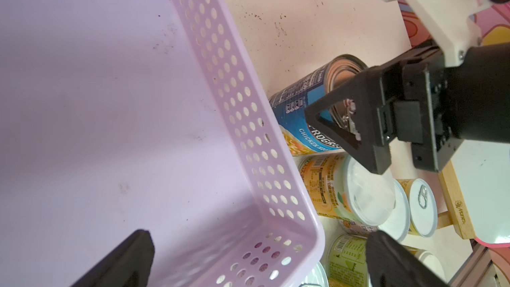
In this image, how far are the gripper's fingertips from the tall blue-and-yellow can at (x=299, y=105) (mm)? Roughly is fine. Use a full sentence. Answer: Measured at the fingertips, my distance to the tall blue-and-yellow can at (x=299, y=105) is 150 mm.
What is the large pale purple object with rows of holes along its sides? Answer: It is a plastic basket or bin with perforated sides.
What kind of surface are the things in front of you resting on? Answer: They are resting on a plain, light-coloured, beige or pinkish surface.
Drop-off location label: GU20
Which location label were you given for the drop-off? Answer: The drop-off location label is GU20.
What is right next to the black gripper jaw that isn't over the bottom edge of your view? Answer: A can with a blue and yellow label is right next to it.
